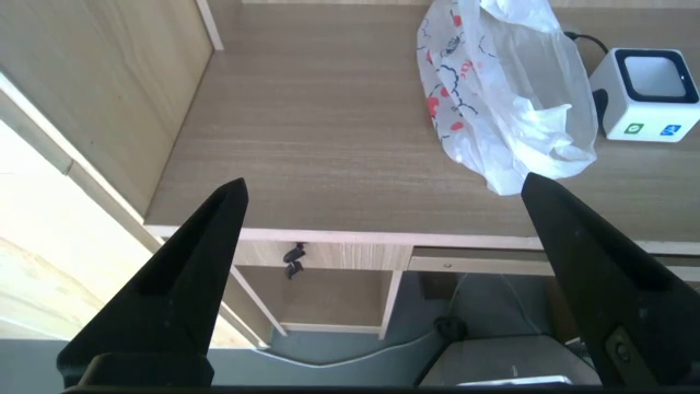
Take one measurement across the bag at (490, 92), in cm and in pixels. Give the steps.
True size ≈ 21.8 cm
Edge pixels: (429, 109), (584, 68)
Size in pixels = √((584 - 429)² + (109 - 68)²) = 160 px
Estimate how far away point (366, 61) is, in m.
0.555
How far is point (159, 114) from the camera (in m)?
0.422
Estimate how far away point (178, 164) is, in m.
0.442
